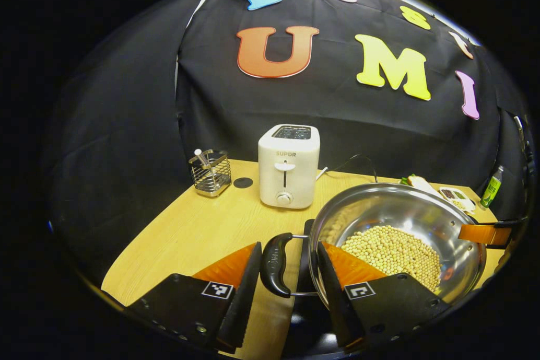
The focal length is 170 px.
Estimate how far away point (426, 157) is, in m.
0.537
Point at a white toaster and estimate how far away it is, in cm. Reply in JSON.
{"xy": [289, 144], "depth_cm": 29.1}
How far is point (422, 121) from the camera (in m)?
0.491
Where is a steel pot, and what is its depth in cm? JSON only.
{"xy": [370, 205], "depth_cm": 24.1}
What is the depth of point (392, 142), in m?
0.562
